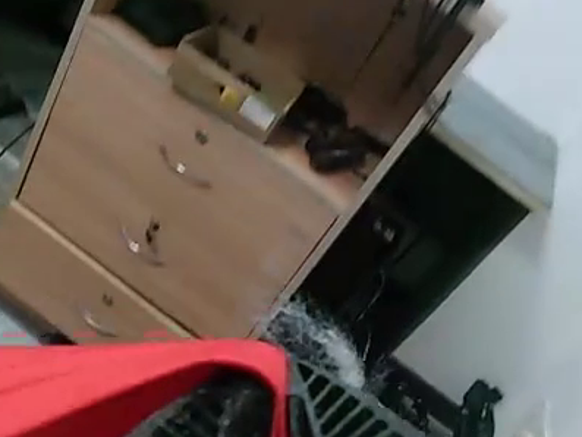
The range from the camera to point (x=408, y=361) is 154.3 centimeters.
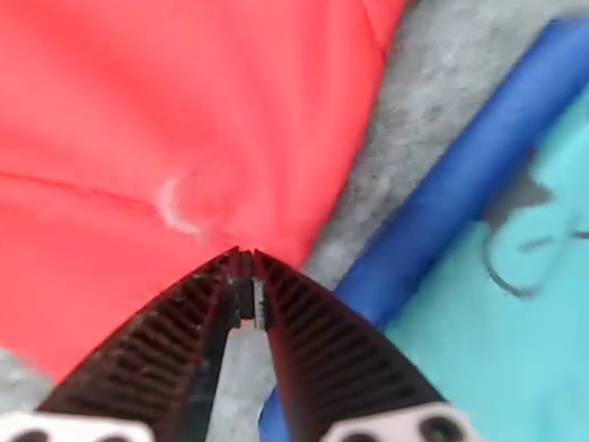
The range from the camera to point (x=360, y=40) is 12.7 centimeters.
